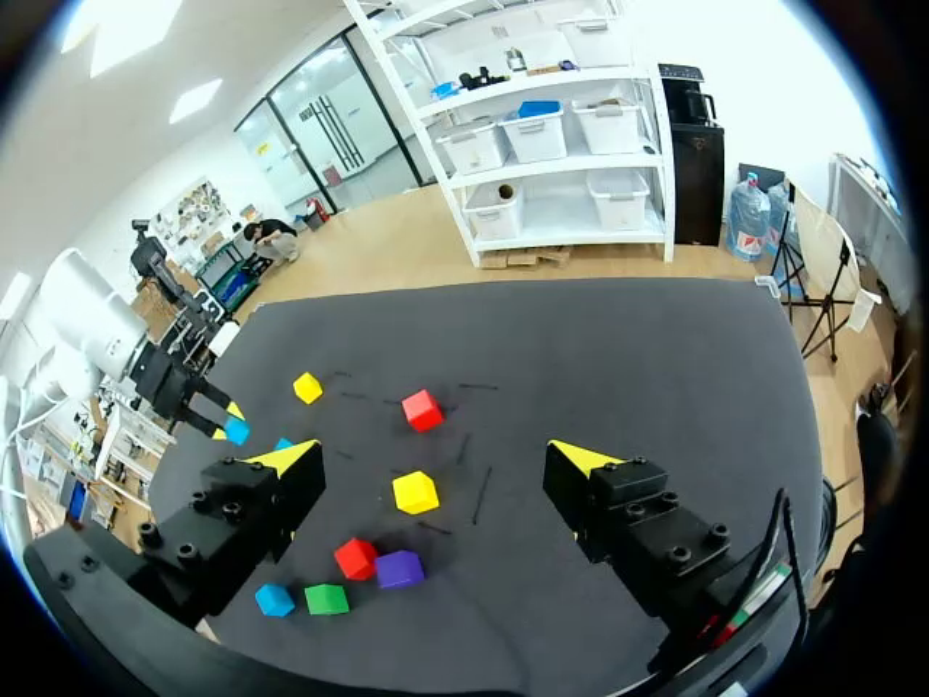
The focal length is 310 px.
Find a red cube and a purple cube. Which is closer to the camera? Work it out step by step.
Red cube: pixel (424, 414), depth ≈ 31.2 cm
Purple cube: pixel (401, 567), depth ≈ 20.3 cm
Compare the depths: 20.3 < 31.2
Closer: purple cube
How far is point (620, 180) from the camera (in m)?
1.273
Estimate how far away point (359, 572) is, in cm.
21.1
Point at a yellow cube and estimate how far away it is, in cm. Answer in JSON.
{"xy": [414, 490], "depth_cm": 25.2}
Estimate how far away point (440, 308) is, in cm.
46.3
